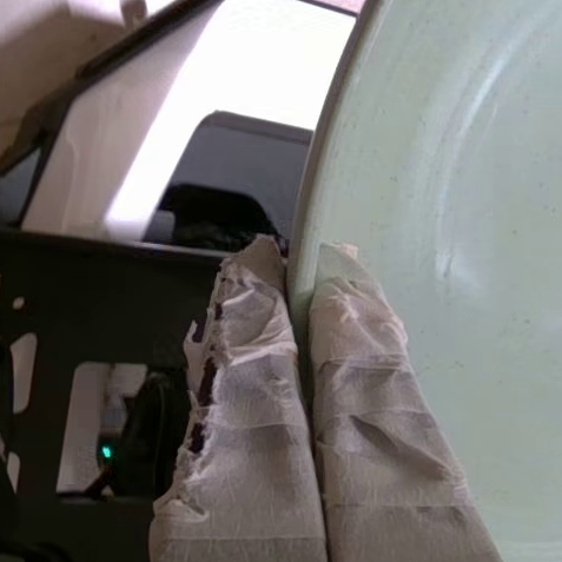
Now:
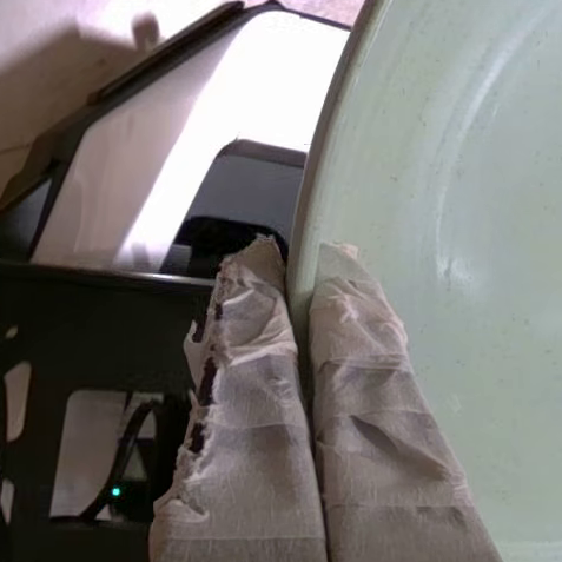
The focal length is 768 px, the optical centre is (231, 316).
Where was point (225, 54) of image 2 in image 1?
[205, 29]
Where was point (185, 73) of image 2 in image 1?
[167, 47]
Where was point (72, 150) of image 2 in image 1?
[60, 121]
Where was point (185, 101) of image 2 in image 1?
[167, 75]
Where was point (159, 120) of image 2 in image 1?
[142, 93]
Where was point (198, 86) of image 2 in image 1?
[179, 60]
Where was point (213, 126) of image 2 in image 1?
[194, 99]
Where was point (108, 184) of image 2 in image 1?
[95, 153]
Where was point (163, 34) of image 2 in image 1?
[149, 11]
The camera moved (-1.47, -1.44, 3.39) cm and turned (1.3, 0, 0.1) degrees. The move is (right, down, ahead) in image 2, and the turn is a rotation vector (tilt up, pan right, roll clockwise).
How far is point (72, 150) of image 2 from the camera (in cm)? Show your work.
Same point in image 1: (60, 121)
Lens distortion: small
With the camera's turn undone = (60, 121) rotated by (-1.3, 0, -0.1) degrees = (61, 140)
Shift in x = 61 − 72 = -11 px
Pixels from centre = 61 − 231 = -170 px
Depth = (focal length × move right − pixels from centre × move ahead) ÷ shift = (768 × (-1.47) − (-170) × 3.39) ÷ (-11) = (-1128.96 − (-576.3)) ÷ (-11) = -552.66 ÷ (-11) = 50.2 cm
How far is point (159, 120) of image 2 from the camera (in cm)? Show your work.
Same point in image 1: (142, 93)
Lens distortion: small
With the camera's turn undone = (142, 93) rotated by (-1.3, 0, -0.1) degrees = (142, 112)
Shift in x = 142 − 159 = -17 px
Pixels from centre = 142 − 231 = -89 px
Depth = (focal length × move right − pixels from centre × move ahead) ÷ shift = (768 × (-1.47) − (-89) × 3.39) ÷ (-17) = (-1128.96 − (-301.71)) ÷ (-17) = -827.25 ÷ (-17) = 48.7 cm
